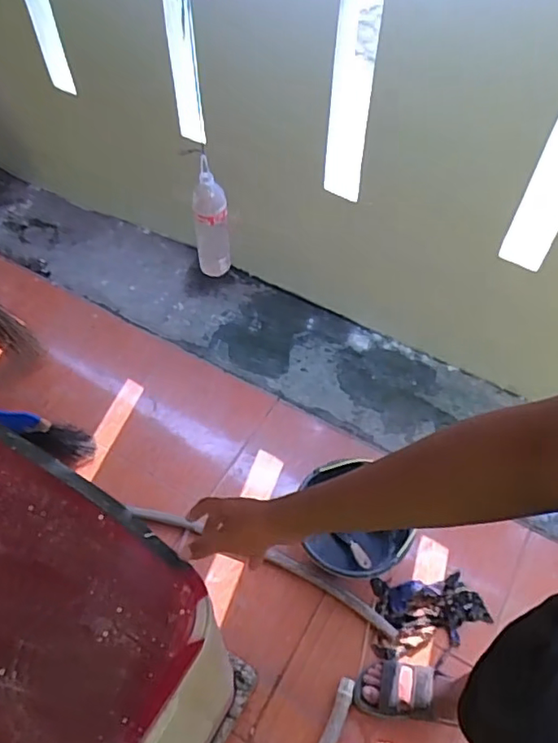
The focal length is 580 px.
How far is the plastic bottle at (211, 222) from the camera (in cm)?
142.4
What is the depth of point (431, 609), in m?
1.377
